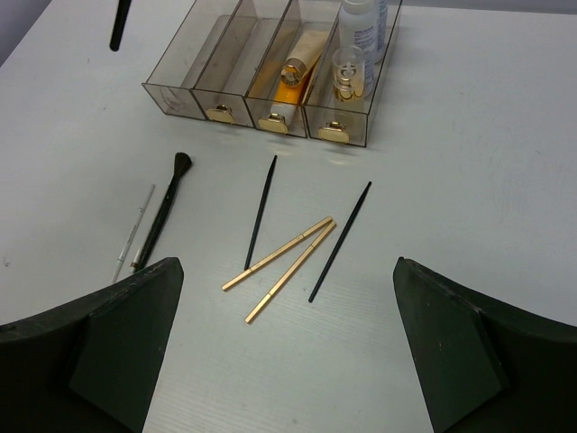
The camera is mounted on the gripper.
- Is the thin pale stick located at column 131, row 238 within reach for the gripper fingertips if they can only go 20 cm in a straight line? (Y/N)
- N.
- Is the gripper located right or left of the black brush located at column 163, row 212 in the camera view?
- Right.
